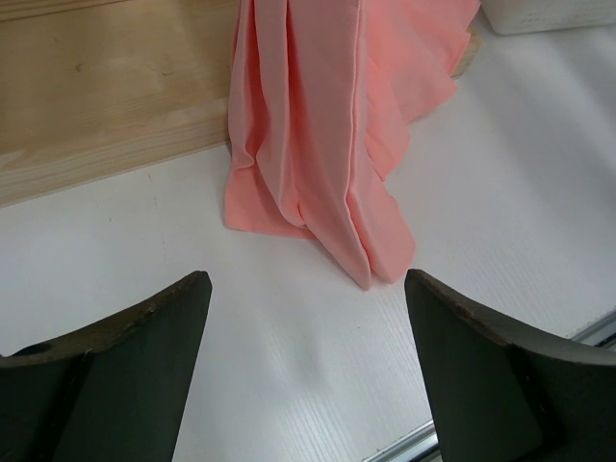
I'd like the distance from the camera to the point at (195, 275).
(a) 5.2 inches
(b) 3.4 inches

a

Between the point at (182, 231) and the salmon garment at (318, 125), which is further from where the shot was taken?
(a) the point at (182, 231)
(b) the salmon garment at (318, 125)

a

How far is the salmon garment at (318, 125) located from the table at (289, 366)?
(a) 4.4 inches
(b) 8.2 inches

b

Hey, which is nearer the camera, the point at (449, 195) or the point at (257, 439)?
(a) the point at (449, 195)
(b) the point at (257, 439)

b

